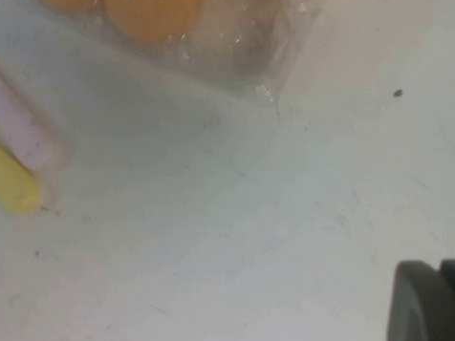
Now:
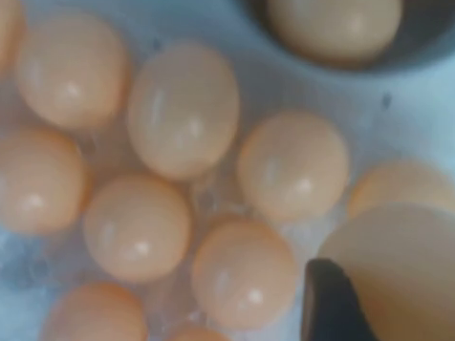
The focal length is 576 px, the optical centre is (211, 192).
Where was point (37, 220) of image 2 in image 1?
out of view
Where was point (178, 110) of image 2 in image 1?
out of view
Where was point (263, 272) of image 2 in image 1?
out of view
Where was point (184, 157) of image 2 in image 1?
out of view
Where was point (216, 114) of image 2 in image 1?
out of view
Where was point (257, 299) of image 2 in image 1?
out of view
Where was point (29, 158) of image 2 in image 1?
out of view
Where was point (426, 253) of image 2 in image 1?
out of view
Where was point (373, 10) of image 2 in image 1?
out of view
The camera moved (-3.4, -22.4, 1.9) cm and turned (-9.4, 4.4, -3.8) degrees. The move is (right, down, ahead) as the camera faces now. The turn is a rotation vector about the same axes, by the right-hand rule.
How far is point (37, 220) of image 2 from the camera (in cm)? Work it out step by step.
Same point in image 1: out of view, so can't triangulate
Depth by eye: about 22.7 cm
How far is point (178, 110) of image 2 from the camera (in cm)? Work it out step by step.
Same point in image 1: out of view, so can't triangulate
Depth by eye: about 20.8 cm
